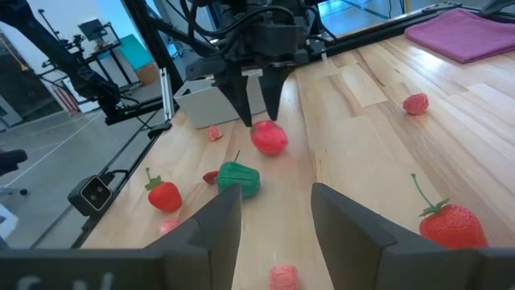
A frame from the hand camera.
- gripper opening for the red fruit at [269, 138]: 5.7 centimetres.
